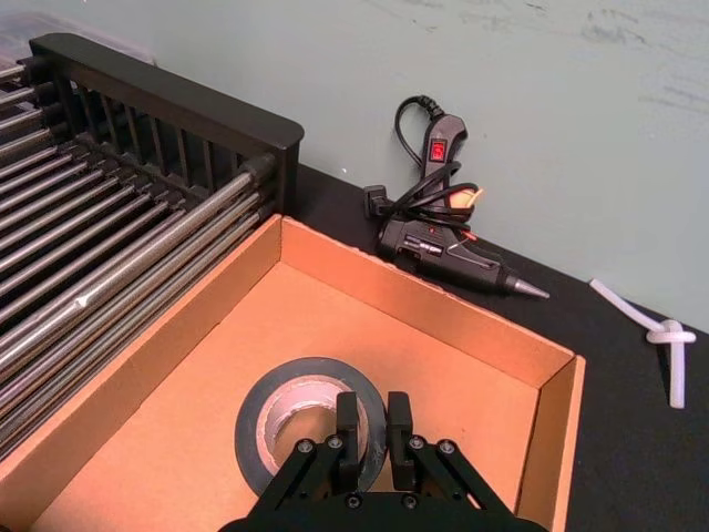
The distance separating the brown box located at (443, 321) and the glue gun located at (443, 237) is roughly 6.5 centimetres.
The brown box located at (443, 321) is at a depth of 26.7 centimetres.
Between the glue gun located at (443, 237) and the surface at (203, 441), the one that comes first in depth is the surface at (203, 441).
